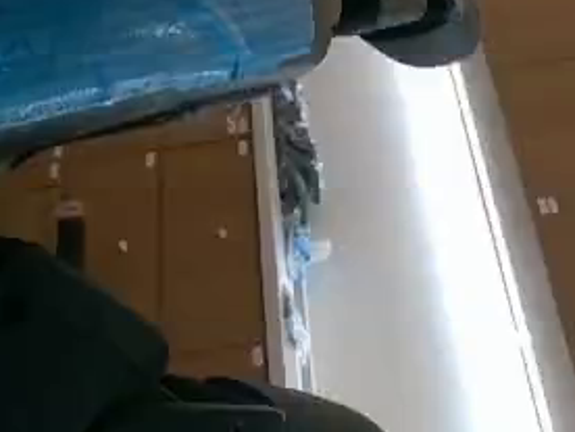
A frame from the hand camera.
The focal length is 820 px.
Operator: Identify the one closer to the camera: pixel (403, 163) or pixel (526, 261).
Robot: Pixel (526, 261)
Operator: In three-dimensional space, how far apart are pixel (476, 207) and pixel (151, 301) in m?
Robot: 0.93 m
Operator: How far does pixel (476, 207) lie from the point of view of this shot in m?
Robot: 2.28 m
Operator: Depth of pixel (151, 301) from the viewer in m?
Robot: 2.06 m
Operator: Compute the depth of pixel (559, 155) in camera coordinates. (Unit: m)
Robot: 2.07 m
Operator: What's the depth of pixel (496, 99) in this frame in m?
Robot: 2.20 m
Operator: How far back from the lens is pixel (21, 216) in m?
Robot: 2.16 m
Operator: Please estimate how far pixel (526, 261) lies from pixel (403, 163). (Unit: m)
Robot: 0.59 m
